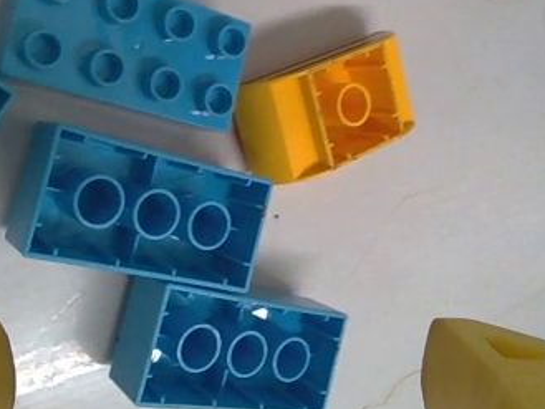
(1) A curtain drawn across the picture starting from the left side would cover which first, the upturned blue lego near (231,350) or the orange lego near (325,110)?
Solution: the upturned blue lego
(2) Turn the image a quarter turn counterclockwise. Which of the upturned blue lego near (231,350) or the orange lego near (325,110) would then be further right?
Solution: the upturned blue lego
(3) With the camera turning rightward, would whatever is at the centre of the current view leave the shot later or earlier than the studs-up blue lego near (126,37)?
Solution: later
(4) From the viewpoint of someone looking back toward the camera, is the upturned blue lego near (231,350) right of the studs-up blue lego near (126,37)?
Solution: no
